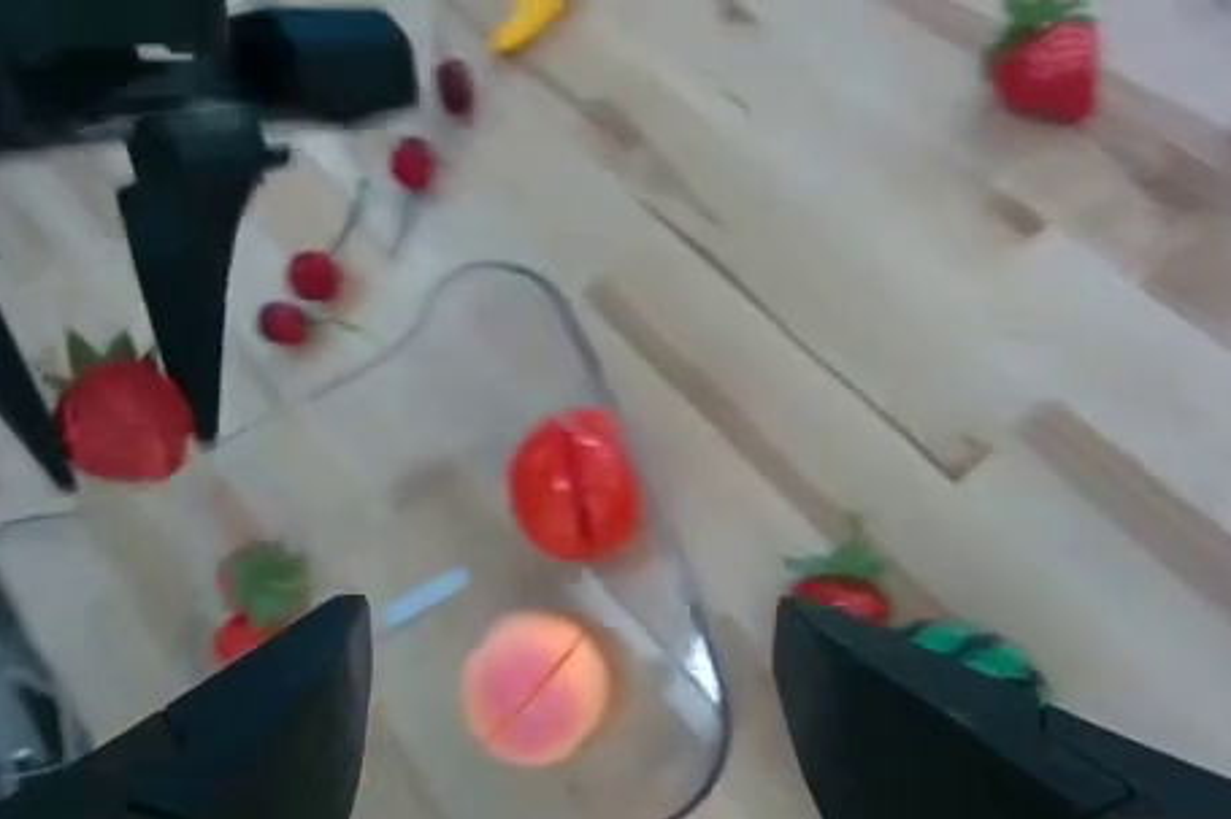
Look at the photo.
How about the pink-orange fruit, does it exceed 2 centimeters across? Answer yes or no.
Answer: Yes
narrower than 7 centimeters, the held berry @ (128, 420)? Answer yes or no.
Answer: Yes
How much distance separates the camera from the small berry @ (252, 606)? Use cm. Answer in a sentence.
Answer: The camera sees the small berry @ (252, 606) at a depth of 38 centimeters.
